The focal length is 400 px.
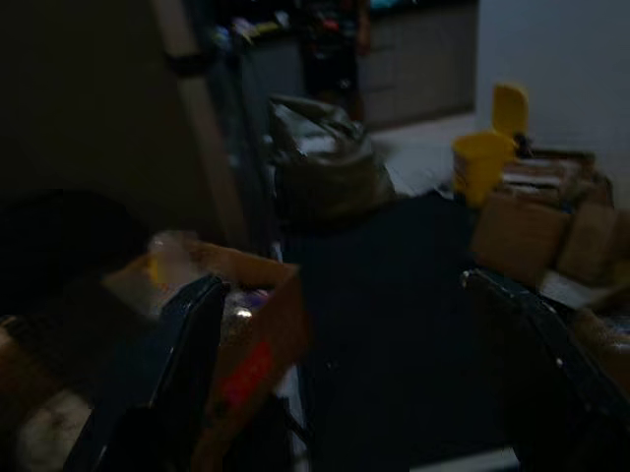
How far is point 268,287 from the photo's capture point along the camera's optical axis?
27.29 inches

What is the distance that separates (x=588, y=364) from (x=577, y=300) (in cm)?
116.9

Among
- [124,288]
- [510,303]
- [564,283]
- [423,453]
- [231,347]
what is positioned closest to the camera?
[510,303]

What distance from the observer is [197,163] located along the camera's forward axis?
33.22 inches

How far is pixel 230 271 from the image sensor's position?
27.99 inches

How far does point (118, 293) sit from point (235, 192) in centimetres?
33.1

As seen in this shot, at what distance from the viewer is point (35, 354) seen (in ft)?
1.820

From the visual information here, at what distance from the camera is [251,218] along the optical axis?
1025 millimetres

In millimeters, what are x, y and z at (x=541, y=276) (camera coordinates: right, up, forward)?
(622, -111, 1110)

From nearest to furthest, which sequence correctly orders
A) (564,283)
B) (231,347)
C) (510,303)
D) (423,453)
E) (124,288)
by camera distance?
1. (510,303)
2. (231,347)
3. (124,288)
4. (423,453)
5. (564,283)

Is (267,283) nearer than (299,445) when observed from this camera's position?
Yes

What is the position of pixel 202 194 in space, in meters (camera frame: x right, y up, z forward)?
(-0.252, 0.092, 0.870)

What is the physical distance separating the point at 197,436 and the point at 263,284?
0.618 m

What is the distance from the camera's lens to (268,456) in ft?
3.044

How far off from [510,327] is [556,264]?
3.837ft

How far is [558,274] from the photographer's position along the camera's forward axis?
1.084m

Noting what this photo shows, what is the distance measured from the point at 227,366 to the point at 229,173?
45.5 cm

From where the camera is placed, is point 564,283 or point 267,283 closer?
point 267,283

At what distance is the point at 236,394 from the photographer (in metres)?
0.572

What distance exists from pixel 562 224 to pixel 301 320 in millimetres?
787

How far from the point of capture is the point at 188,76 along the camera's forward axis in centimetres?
78.8

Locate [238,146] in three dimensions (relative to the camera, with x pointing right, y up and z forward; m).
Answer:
(-0.203, 0.232, 1.023)
